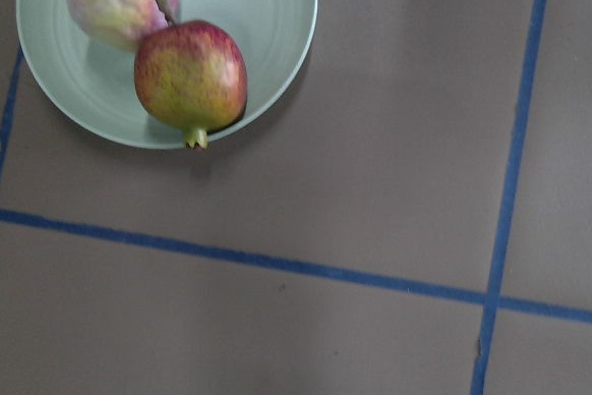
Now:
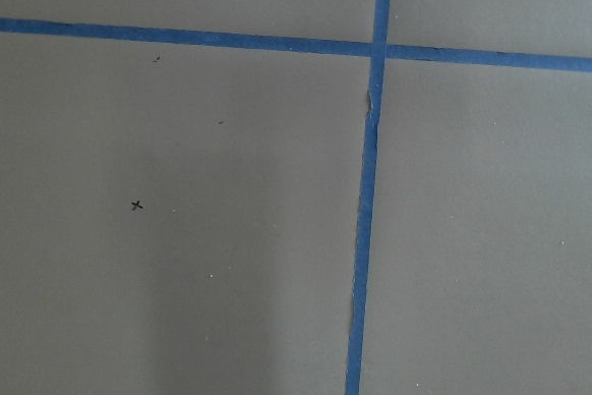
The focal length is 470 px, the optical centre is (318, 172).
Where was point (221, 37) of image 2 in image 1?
[344, 272]
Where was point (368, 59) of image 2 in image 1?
[481, 307]
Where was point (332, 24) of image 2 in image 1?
[449, 271]
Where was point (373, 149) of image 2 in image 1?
[479, 394]
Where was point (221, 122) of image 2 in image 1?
[336, 353]
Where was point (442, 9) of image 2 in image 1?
[555, 267]
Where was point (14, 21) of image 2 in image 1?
[153, 238]
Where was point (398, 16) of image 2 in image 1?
[512, 270]
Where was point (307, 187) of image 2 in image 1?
out of view
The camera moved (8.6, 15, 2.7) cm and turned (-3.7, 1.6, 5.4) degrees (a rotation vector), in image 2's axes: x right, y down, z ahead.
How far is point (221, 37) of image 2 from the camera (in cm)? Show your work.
Same point in image 1: (344, 272)
Lens distortion: small
Without the rotation = (344, 272) rotated by (3.7, -1.6, -5.4) degrees = (338, 238)
Disparity in y = 238 − 37 = 201 px
Pixels from centre = 238 − 172 = 66 px
Depth = (focal length × move down − pixels from centre × move ahead) ÷ disparity = (470 × 15 − 66 × 2.7) ÷ 201 = (7050 − 178.2) ÷ 201 = 6871.8 ÷ 201 = 34.2 cm
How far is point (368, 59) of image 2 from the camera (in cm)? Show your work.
Same point in image 1: (481, 307)
Lens distortion: small
Without the rotation = (481, 307) rotated by (3.7, -1.6, -5.4) degrees = (474, 259)
Disparity in y = 259 − 59 = 200 px
Pixels from centre = 259 − 172 = 87 px
Depth = (focal length × move down − pixels from centre × move ahead) ÷ disparity = (470 × 15 − 87 × 2.7) ÷ 200 = (7050 − 234.9) ÷ 200 = 6815.1 ÷ 200 = 34.1 cm
